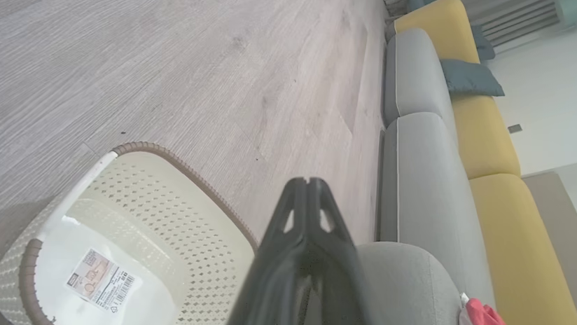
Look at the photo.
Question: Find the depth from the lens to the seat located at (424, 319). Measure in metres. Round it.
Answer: 0.6 m.

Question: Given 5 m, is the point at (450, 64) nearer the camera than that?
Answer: Yes.

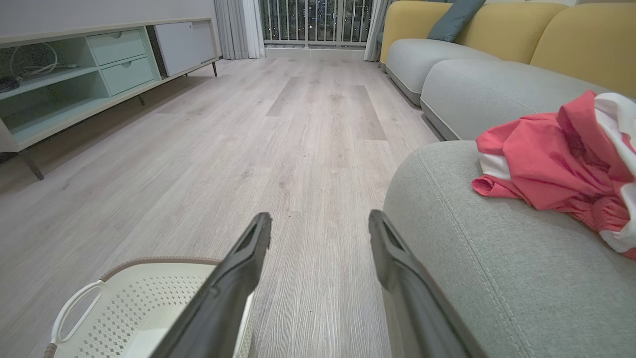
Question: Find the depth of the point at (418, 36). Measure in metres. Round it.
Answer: 2.6 m.

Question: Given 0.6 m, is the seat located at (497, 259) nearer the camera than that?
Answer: Yes.

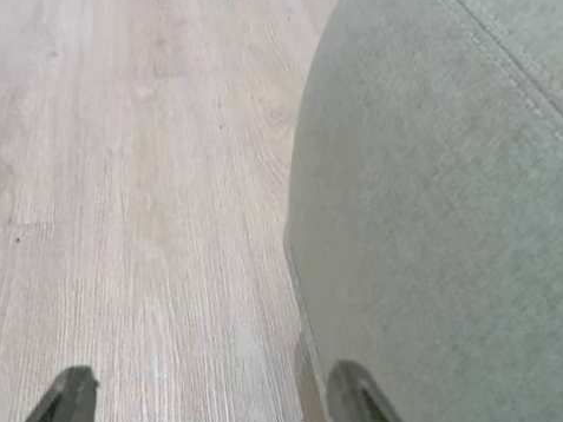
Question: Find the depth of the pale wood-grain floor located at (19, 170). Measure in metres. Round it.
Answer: 0.7 m.

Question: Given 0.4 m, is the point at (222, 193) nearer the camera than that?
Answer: No.

